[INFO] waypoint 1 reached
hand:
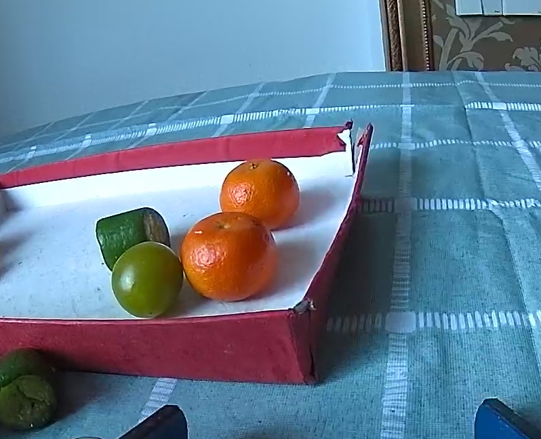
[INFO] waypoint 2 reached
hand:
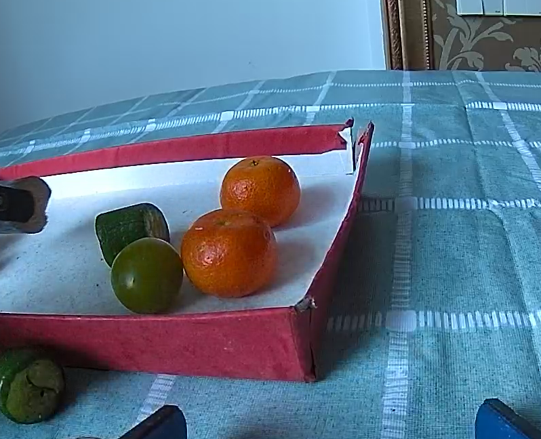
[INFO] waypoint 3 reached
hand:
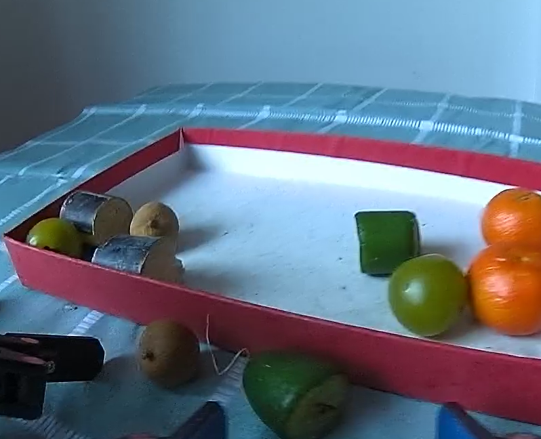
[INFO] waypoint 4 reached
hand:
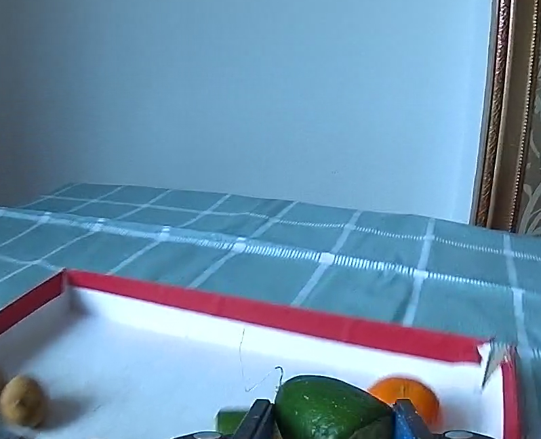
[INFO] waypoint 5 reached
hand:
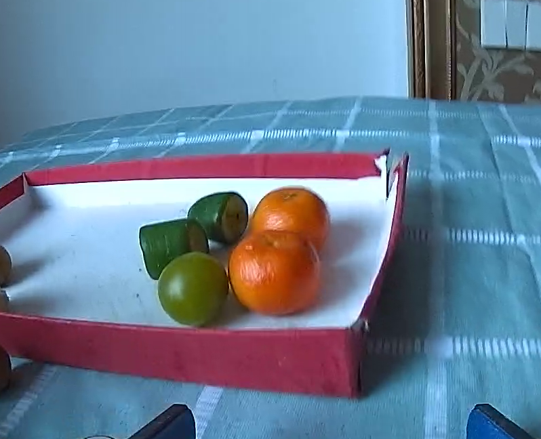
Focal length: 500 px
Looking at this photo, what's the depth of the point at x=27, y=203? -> 0.418 meters
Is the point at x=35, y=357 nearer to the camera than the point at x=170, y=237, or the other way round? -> The point at x=35, y=357
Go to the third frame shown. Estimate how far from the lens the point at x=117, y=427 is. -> 0.179 meters
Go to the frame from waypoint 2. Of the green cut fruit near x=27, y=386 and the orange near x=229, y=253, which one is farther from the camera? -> The orange
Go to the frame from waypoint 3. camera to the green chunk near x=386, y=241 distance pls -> 0.240 meters
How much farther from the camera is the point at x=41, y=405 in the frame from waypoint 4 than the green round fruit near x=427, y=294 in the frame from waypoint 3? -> 0.050 meters
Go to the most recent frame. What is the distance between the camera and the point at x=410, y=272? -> 0.264 meters
